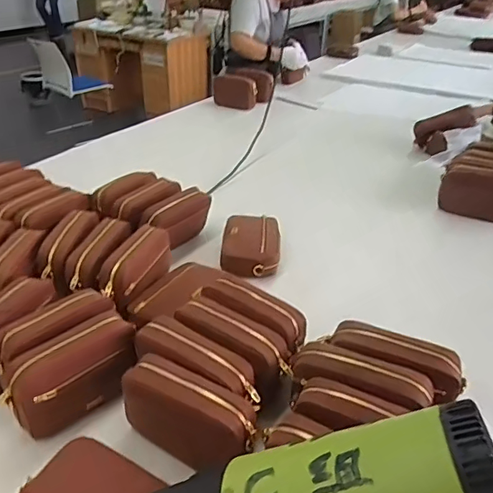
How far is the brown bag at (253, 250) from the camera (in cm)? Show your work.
Edge pixels: (250, 215), (250, 277)
Real span ≈ 13.7 cm
Span in the image = 277 − 215 = 62 px
Focal length ≈ 490 px
Depth = focal length × real span ÷ span in the image = 490 × 13.7 ÷ 62 = 108.3 cm
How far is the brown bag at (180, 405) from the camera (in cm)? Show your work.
Edge pixels: (122, 377), (252, 443)
Real span ≈ 19.9 cm
Span in the image = √((252 − 122)² + (443 − 377)²) = 146 px
Depth = focal length × real span ÷ span in the image = 490 × 19.9 ÷ 146 = 66.8 cm
